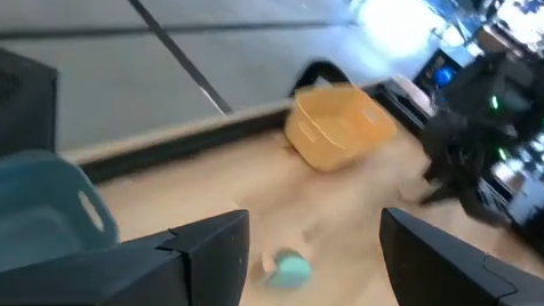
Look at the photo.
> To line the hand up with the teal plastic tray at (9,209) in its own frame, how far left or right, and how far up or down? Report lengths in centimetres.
Left: 21.9 cm; down: 7.6 cm.
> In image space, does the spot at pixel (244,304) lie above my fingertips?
No.
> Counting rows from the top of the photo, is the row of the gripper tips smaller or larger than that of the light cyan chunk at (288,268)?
Smaller.
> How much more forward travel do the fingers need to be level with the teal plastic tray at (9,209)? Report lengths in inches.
6.1 in.
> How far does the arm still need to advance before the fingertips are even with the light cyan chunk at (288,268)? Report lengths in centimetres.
18.8 cm.
